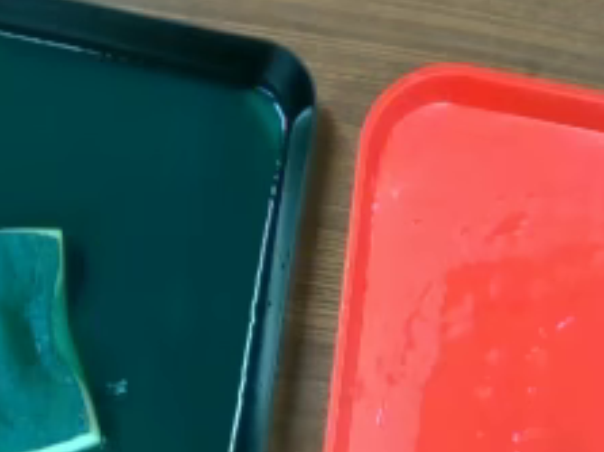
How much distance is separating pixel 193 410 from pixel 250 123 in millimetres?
128

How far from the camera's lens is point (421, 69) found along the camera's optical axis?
0.420 m

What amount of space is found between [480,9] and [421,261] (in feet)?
0.430

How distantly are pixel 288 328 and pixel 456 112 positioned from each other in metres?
0.130

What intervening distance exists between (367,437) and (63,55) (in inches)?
8.33

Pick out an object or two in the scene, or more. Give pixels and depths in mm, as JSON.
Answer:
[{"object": "dark green tray", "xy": [158, 166], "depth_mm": 385}, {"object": "green sponge", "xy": [14, 353], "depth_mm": 348}]

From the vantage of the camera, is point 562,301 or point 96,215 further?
point 562,301

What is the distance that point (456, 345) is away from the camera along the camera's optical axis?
0.394 meters

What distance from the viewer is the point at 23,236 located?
1.146 ft

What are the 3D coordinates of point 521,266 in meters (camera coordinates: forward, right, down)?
(0.407, 0.102, 0.019)

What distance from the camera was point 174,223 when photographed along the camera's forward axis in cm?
38.1

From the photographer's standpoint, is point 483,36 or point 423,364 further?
point 483,36

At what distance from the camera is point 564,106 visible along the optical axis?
0.419 m

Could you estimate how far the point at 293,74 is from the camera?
1.224 ft

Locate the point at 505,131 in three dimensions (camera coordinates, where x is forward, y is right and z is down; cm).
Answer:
(41.9, 9.7, -4.5)

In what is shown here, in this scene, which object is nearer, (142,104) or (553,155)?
(142,104)

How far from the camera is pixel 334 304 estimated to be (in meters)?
0.390

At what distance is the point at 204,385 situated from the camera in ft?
1.214
